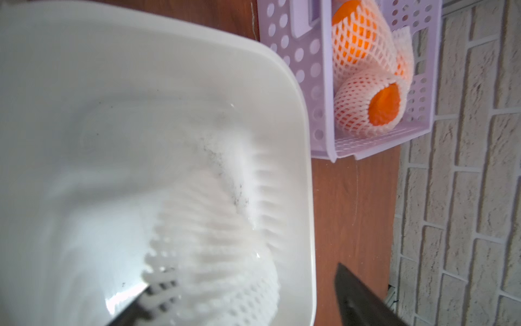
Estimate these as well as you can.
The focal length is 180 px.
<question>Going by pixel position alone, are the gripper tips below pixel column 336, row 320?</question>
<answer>Nope.</answer>
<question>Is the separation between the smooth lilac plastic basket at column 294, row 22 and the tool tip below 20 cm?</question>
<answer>Yep.</answer>
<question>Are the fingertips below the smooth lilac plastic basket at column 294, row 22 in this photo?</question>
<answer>Yep.</answer>
